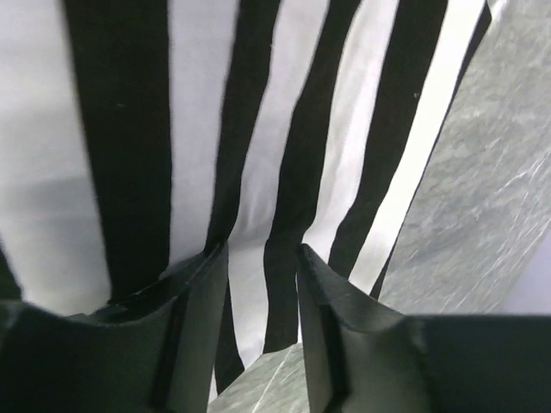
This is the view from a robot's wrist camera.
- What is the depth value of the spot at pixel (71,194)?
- 4.4in, roughly.
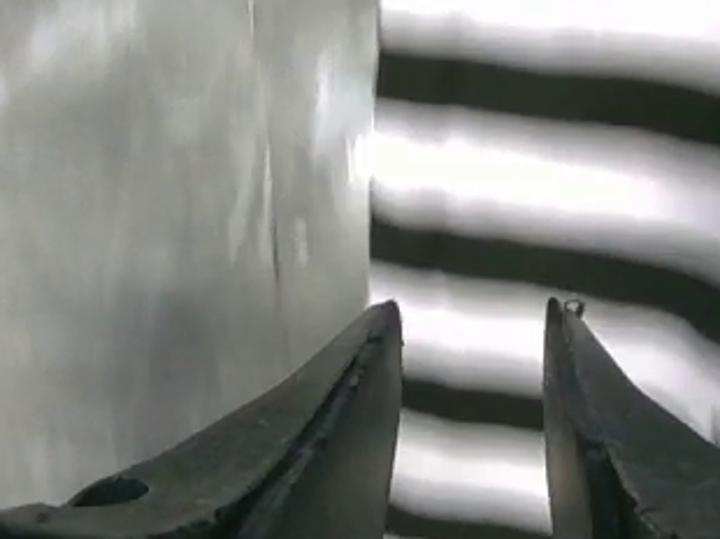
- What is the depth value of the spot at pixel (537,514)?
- 8.9in, roughly.
